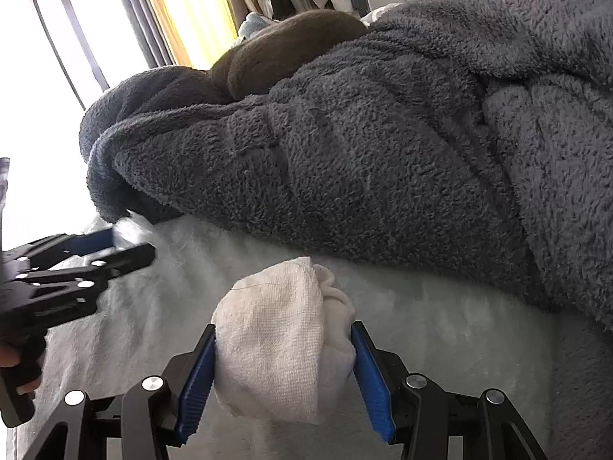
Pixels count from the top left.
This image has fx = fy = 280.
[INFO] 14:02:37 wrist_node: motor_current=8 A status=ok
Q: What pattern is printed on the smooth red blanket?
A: The blanket is not smooth and red; it is fluffy, dark grey and plain.
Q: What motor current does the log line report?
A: 8 A
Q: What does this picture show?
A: A black gripper with blue pads has a rolled-up whitish cloth between its jaws, above a pale grey sheet with a fluffy dark grey blanket behind it and another gripper at the left.
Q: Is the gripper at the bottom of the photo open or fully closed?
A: It is open, with its jaws apart on either side of a pale cloth bundle.
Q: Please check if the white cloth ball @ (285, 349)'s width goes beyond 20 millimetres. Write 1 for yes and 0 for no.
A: 1
